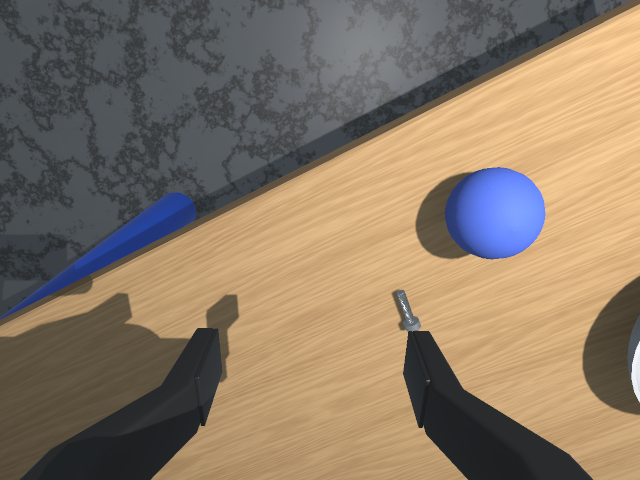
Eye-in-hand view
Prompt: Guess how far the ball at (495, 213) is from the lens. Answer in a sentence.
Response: From where the picture was taken, the ball at (495, 213) is about 204 mm away.

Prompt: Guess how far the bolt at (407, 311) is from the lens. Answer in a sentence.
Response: From where the picture was taken, the bolt at (407, 311) is about 273 mm away.

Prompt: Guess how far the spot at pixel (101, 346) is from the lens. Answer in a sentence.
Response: From where the picture was taken, the spot at pixel (101, 346) is about 288 mm away.

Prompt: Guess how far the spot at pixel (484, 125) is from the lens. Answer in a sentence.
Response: From where the picture was taken, the spot at pixel (484, 125) is about 236 mm away.

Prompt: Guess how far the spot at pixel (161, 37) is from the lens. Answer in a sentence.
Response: From where the picture was taken, the spot at pixel (161, 37) is about 798 mm away.

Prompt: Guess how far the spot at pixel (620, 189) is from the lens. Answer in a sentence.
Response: From where the picture was taken, the spot at pixel (620, 189) is about 253 mm away.

